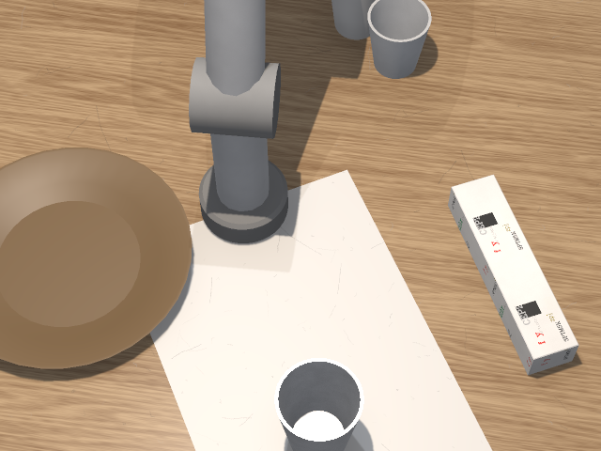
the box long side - 203 millimeters
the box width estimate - 53 millimeters
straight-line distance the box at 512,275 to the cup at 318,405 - 223 millimeters
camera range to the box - 1192 millimeters
